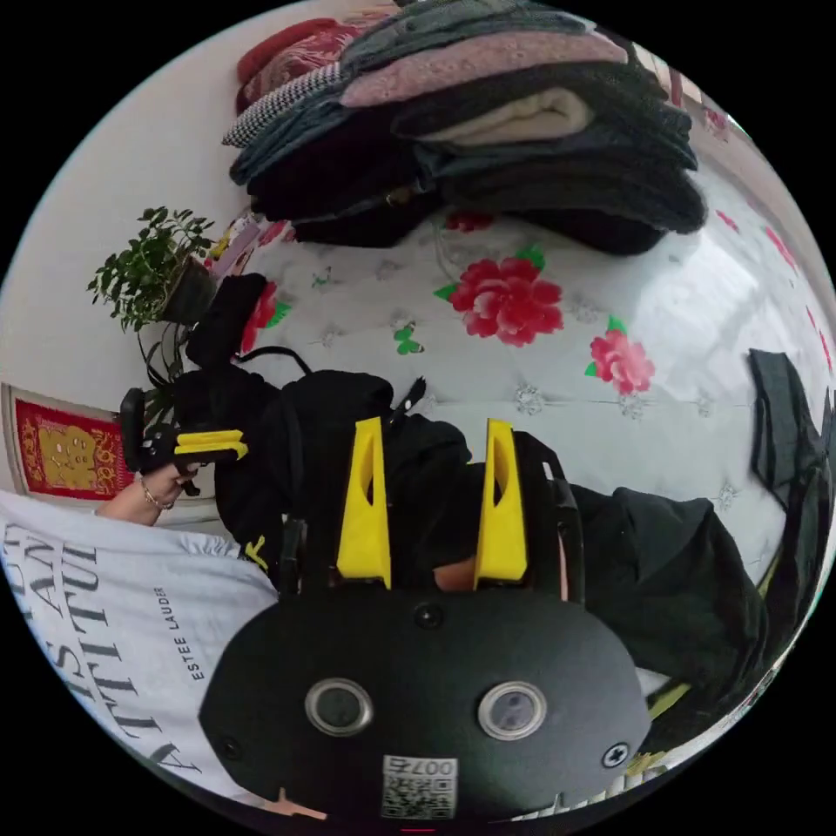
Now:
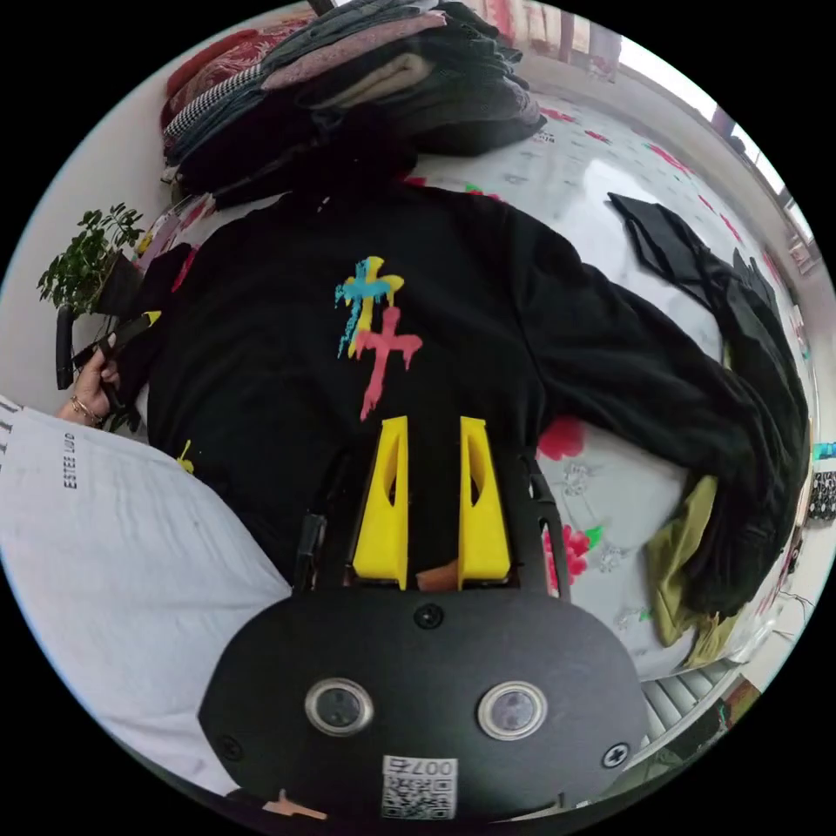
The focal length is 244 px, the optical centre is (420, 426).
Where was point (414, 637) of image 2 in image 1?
on the gripper
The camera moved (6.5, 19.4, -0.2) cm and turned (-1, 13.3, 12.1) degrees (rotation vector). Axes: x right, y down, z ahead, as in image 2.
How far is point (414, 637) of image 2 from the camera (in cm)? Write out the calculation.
Match in image 1: it moves with the camera, so can't triangulate
Estimated depth ≈ 3.9 cm
